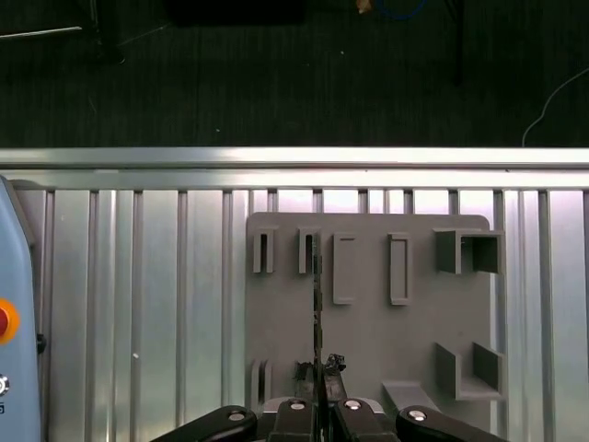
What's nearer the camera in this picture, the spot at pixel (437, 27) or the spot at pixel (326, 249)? spot at pixel (326, 249)
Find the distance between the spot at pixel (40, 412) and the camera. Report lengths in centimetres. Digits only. 31.0
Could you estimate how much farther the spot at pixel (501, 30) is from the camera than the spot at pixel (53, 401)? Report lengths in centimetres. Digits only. 84.8
